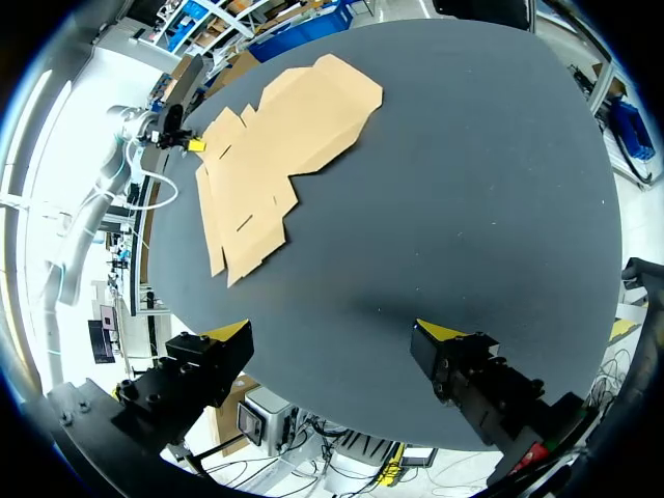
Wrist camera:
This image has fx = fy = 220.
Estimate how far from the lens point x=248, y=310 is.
0.306 m.
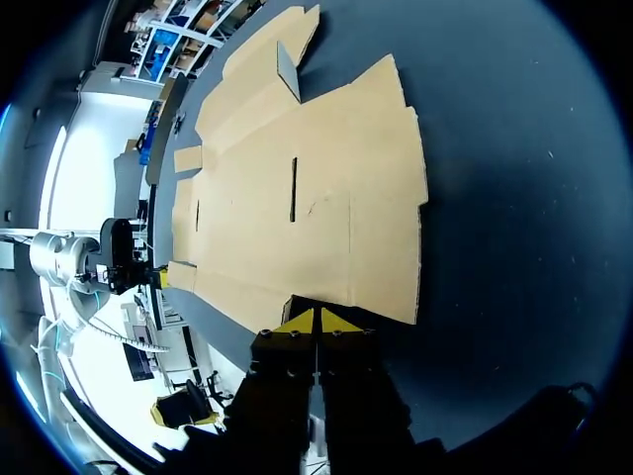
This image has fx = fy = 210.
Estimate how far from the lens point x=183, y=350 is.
2.584 m.
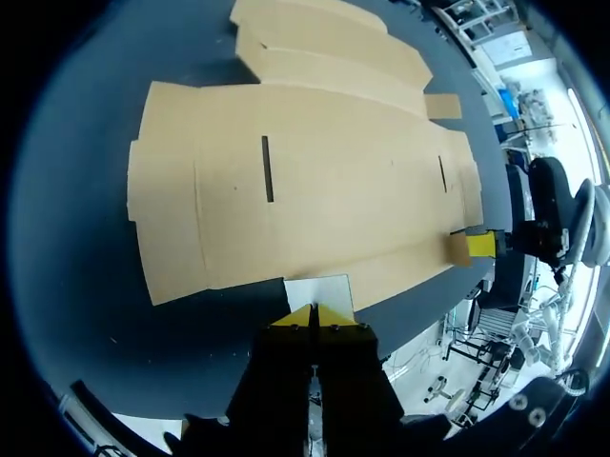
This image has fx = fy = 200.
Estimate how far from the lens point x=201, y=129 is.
0.100 m.
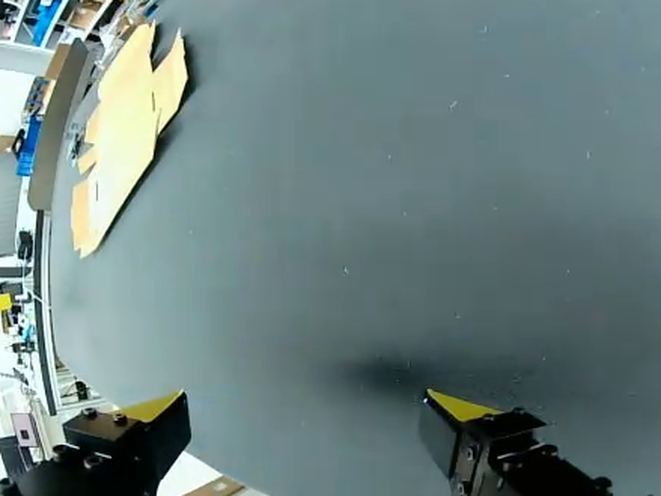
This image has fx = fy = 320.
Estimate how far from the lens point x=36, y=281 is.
0.962 m.
